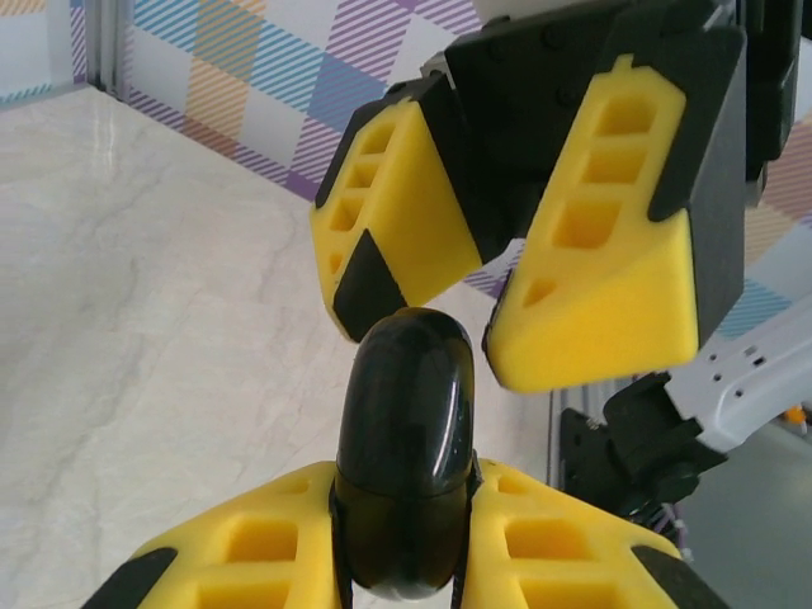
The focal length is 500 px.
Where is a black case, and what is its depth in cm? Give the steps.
Location: (406, 406)
Opposite edges: (339, 445), (473, 459)
Apparent size = sqrt((473 - 339)^2 + (459 - 445)^2) = 135 px
Actual size ≈ 2.0 cm
Depth = focal length * actual size / apparent size = 500 * 2.0 / 135 = 7.4 cm
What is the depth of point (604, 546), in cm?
6.0
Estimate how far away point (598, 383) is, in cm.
63.9
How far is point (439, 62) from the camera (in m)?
0.156
